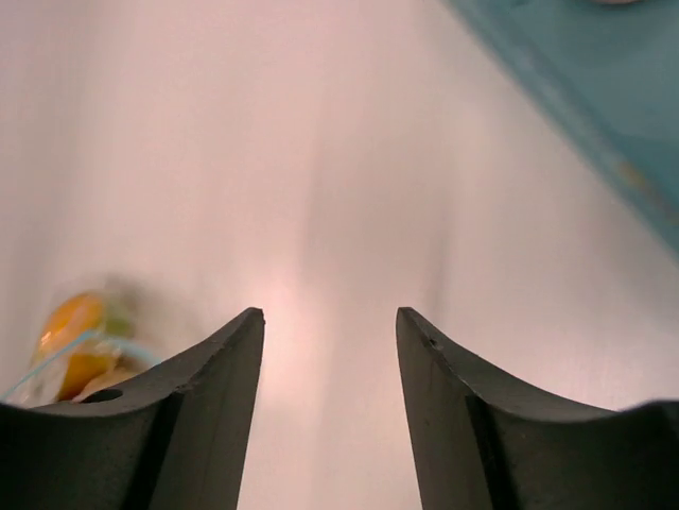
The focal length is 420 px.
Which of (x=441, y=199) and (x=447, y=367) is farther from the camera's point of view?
(x=441, y=199)

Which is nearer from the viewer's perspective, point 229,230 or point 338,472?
point 338,472

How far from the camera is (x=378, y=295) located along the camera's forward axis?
1.020ft

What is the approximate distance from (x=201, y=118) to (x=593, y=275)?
34.9cm

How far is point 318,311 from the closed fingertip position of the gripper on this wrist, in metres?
0.179

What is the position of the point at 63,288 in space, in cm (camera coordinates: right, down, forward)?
(-29.2, 3.1, 43.5)

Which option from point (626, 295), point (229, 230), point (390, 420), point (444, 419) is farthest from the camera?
point (229, 230)

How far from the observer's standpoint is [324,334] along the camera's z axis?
0.323 metres

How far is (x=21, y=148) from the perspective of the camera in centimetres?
48.4

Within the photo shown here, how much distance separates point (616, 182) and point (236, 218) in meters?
0.286

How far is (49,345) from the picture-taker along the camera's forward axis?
13.08 inches

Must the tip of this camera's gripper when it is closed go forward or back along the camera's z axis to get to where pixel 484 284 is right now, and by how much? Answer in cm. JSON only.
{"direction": "forward", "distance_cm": 13.6}

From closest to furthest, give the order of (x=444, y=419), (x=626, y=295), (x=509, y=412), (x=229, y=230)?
(x=509, y=412) < (x=444, y=419) < (x=626, y=295) < (x=229, y=230)

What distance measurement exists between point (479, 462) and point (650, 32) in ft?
1.043

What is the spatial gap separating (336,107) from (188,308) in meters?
0.217

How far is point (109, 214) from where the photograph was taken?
421 mm

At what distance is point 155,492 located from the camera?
0.063 meters

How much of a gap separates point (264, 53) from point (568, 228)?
290 mm

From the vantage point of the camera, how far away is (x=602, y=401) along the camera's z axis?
9.97 inches

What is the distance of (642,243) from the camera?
0.253 m

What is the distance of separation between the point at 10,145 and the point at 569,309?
61.1 centimetres

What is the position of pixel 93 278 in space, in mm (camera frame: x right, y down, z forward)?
(-250, 21, 420)

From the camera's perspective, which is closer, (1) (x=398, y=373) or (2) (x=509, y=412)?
(2) (x=509, y=412)

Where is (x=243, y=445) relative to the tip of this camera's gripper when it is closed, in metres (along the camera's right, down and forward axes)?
(-0.023, 0.032, -0.033)

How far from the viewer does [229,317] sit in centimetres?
35.6

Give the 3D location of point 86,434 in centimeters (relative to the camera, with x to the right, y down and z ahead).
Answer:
(-2.7, 1.9, 4.4)

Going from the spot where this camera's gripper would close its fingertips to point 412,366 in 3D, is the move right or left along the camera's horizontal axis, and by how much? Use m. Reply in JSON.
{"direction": "right", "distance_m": 0.024}
